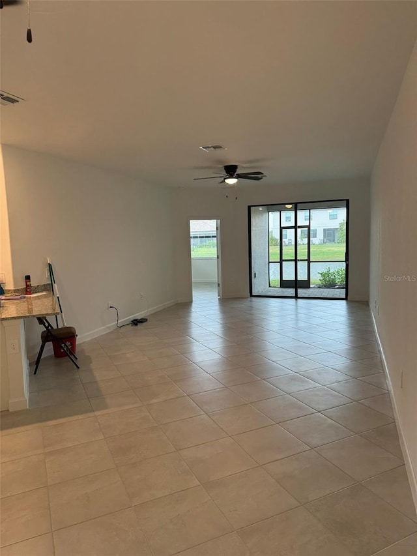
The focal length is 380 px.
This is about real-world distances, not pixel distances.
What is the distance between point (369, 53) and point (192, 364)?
11.6 feet

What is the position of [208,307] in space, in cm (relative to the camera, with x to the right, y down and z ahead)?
(-1, 65, 832)

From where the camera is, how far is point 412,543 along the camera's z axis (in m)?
1.88

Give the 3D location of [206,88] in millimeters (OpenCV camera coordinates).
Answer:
(-12, -1449, 2922)

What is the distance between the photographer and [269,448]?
2.76m

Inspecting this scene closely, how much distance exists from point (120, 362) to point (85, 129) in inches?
108

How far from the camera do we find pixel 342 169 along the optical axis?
6.95 meters

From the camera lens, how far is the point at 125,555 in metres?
1.86

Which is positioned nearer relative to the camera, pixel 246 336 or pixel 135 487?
pixel 135 487

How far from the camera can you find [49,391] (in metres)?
3.91

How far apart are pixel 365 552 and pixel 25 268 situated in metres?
4.49

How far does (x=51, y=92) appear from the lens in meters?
2.93

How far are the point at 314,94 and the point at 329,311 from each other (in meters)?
5.20

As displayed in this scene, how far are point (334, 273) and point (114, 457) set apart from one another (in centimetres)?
747

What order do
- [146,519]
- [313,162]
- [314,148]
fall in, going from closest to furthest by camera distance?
[146,519]
[314,148]
[313,162]

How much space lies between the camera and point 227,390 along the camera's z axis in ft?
12.6

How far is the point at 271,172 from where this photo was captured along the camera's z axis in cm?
695

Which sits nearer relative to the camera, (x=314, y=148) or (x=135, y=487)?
(x=135, y=487)

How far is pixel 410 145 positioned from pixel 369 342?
348 cm

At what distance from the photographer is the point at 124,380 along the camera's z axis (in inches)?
164

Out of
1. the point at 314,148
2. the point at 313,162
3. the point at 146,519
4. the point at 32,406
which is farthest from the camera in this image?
the point at 313,162

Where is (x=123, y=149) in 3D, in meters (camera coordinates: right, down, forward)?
(-1.08, -1.63, 4.85)

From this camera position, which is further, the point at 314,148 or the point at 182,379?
the point at 314,148
